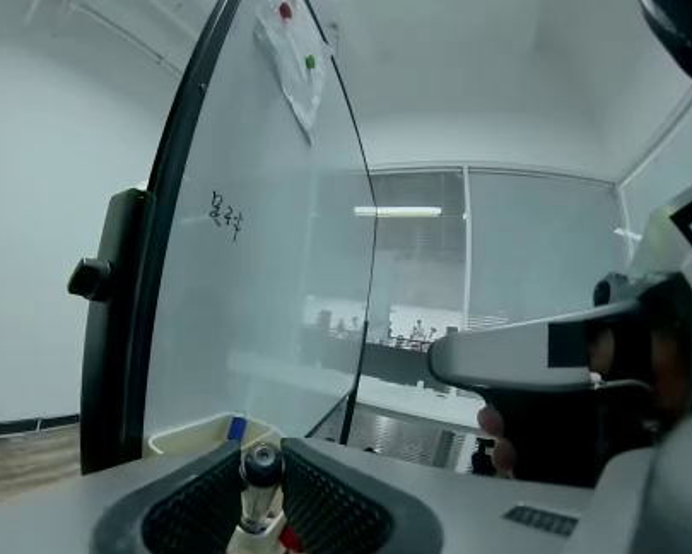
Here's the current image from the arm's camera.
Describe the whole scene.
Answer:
A whiteboard in a dark frame stands in a bright room with white walls, with some black handwriting on it and a sheet of plastic or paper pinned near the top. In front of it, a gripper with dark textured fingers holds a small cylindrical object near a pale tray that has a blue item in it. Another grey and black device is on the right with someone's fingers around it, and glass partitions are in the background.
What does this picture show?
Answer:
A gripper's two dark textured fingers hold a small cylindrical object near a pale tray, in front of a whiteboard in an office-like room.
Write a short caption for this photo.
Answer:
Gripper at work beside a whiteboard
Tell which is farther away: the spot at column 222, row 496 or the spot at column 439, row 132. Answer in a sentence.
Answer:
The spot at column 439, row 132, it's more distant.
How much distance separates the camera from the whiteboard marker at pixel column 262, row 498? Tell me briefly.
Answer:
Roughly 8.2 centimetres from the viewpoint.
